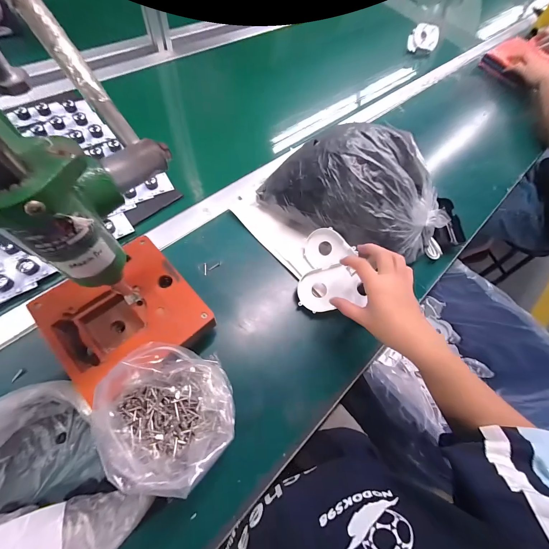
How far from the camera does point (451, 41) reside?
4.128ft

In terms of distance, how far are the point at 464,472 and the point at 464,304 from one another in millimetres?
653

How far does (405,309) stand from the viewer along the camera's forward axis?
0.27 meters

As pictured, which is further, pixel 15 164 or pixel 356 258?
pixel 356 258

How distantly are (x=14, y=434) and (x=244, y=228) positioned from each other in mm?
390

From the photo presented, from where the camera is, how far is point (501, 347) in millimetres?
716

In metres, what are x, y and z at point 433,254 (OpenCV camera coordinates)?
(0.289, -0.036, 0.457)

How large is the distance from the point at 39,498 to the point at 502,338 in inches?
39.14

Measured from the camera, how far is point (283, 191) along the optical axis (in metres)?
0.41

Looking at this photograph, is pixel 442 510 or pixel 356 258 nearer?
pixel 442 510

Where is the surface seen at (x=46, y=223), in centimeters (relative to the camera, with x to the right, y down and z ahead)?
(-12.5, -2.8, 13.8)

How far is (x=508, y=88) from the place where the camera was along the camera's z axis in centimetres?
74.8

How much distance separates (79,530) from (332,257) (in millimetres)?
428

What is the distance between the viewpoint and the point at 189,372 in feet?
0.82

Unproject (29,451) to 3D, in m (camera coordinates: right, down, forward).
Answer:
(-0.277, 0.200, 0.284)

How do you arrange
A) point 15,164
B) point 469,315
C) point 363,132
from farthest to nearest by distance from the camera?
1. point 469,315
2. point 363,132
3. point 15,164

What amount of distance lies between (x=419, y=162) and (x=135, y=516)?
0.56m

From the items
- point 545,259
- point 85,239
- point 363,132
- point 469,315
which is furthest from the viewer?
point 545,259

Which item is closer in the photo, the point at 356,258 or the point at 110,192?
the point at 110,192

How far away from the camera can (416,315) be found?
270mm

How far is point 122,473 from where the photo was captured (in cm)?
19.3

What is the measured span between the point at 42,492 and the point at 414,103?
106.7cm

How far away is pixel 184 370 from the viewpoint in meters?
0.25
